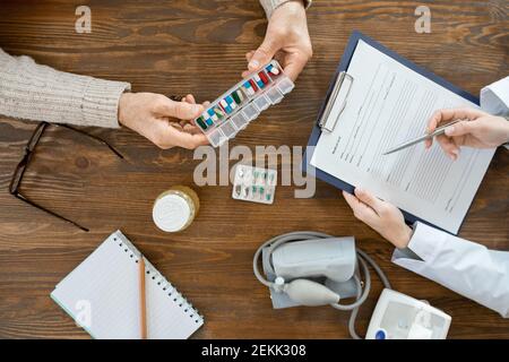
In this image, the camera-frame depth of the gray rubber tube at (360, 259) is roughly 1149 mm.
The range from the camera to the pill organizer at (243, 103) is 1093 mm.
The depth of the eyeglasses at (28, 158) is 1163 mm.
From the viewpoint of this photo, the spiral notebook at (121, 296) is 1154 mm away.
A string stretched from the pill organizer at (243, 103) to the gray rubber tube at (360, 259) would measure 308 mm.
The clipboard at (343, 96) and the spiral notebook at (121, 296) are 473 mm apart.
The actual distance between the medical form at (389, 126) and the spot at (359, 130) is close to 49 mm.
